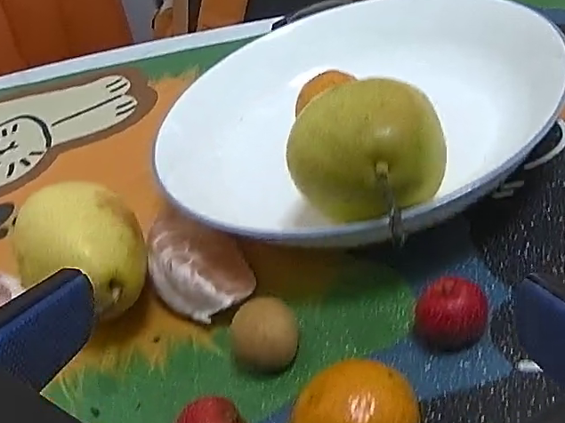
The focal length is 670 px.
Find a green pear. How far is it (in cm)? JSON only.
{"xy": [368, 145], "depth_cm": 22.5}
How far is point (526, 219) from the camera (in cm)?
26.2
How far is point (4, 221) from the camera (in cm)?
38.9
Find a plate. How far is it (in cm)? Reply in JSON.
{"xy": [492, 65], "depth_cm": 33.4}
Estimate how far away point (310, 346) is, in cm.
24.1
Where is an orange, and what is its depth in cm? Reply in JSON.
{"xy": [359, 410], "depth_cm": 17.3}
